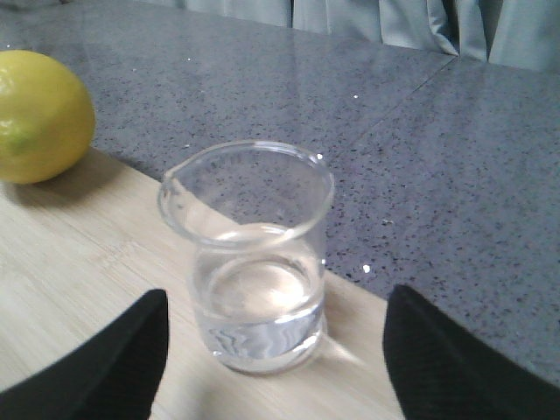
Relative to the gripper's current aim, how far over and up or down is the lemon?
Left by 10.6 cm, then up by 3.8 cm.
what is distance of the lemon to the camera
Approx. 19.6 cm.
